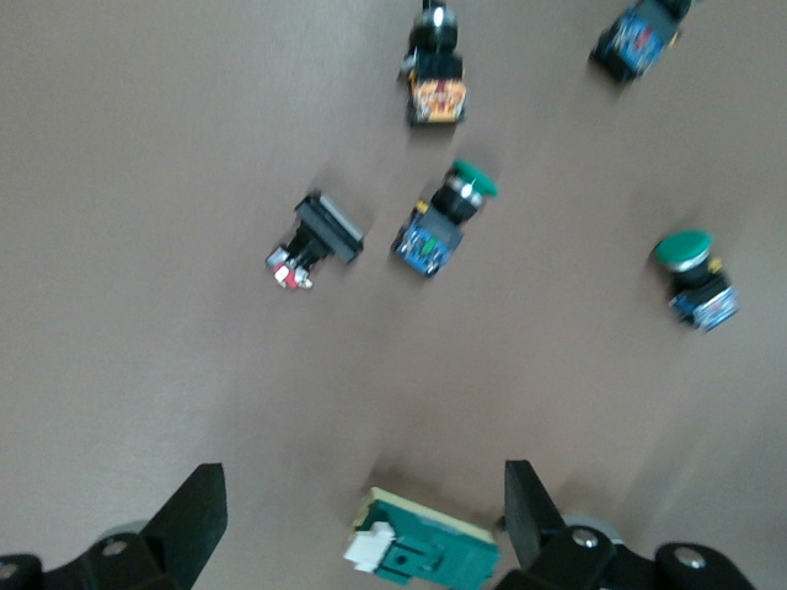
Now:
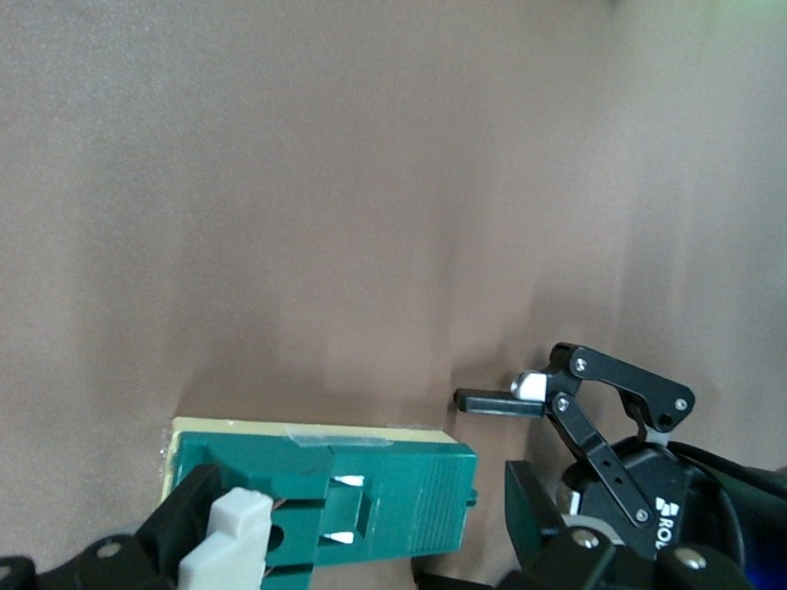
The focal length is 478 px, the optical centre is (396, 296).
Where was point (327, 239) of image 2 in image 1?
[465, 429]
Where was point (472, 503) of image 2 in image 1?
[489, 577]
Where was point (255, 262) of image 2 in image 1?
[429, 432]
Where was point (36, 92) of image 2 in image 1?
[371, 352]
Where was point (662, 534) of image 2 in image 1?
out of view
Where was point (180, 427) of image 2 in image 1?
[375, 493]
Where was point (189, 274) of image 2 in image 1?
[401, 431]
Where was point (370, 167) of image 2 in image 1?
[498, 401]
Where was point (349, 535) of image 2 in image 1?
[429, 568]
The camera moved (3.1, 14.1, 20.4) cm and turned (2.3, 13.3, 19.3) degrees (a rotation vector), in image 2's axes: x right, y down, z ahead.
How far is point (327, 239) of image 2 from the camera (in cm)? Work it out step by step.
Match in image 1: (465, 429)
Lens distortion: small
Without the rotation = (465, 429) rotated by (-2.3, -13.3, -19.3) degrees = (399, 435)
Parallax in y = 435 − 239 = 196 px
Pixels from centre = 435 − 296 = 139 px
Depth = (focal length × move down − pixels from centre × move ahead) / parallax = (478 × 14.1 − 139 × 20.4) / 196 = (6739.8 − 2835.6) / 196 = 3904.2 / 196 = 19.9 cm
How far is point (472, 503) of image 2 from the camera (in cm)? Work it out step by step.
Match in image 1: (489, 577)
Lens distortion: small
Without the rotation = (489, 577) rotated by (-2.3, -13.3, -19.3) degrees = (469, 563)
Parallax in y = 563 − 503 = 60 px
Pixels from centre = 563 − 296 = 267 px
Depth = (focal length × move down − pixels from centre × move ahead) / parallax = (478 × 14.1 − 267 × 20.4) / 60 = (6739.8 − 5446.8) / 60 = 1293 / 60 = 21.6 cm
